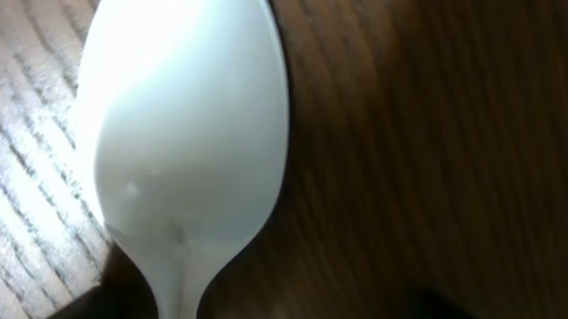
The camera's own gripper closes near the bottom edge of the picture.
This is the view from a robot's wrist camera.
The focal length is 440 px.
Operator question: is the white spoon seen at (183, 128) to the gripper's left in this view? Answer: yep
